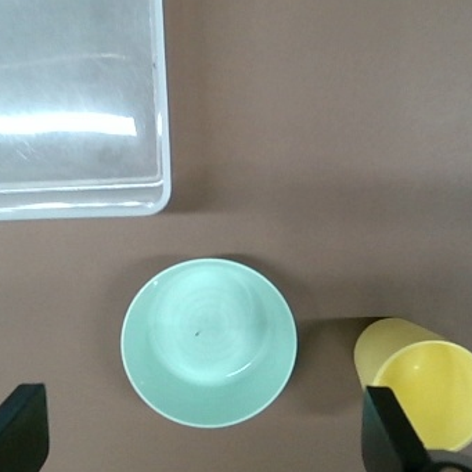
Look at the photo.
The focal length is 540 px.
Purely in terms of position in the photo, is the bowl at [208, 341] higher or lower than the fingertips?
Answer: Higher.
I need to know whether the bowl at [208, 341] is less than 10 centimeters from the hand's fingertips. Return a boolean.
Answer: False
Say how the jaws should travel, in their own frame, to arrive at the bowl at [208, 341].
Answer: Left: 0.5 inches, down: 2.1 inches, forward: 9.3 inches.
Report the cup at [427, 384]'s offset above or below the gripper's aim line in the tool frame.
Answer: Down: 3.2 inches.
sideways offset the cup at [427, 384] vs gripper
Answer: Right: 5.8 inches.
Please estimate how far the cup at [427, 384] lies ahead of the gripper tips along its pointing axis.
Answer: About 8.7 inches.
